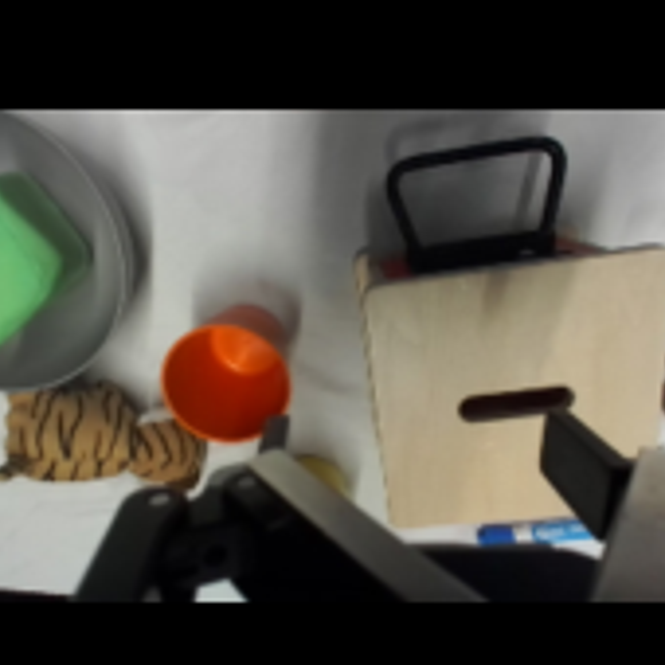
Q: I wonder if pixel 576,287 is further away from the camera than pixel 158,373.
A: no
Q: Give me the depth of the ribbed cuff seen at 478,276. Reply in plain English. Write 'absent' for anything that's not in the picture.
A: absent
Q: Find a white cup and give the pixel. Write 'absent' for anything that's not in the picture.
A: absent
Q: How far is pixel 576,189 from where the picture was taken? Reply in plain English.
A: 336mm.
